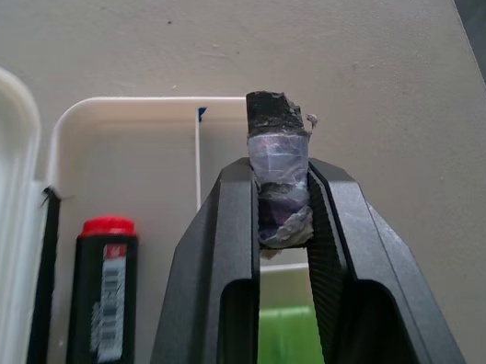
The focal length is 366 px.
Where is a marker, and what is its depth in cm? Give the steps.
Pixel: (276, 175)
Opposite edges: (254, 174), (306, 172)
Apparent span = √((306 − 254)² + (174 − 172)²) = 52 px
True span ≈ 1.3 cm
Distance = focal length × true span ÷ apparent span = 366 × 1.3 ÷ 52 = 9.2 cm
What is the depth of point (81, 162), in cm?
14.9
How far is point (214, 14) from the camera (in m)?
0.196
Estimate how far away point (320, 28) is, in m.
0.200
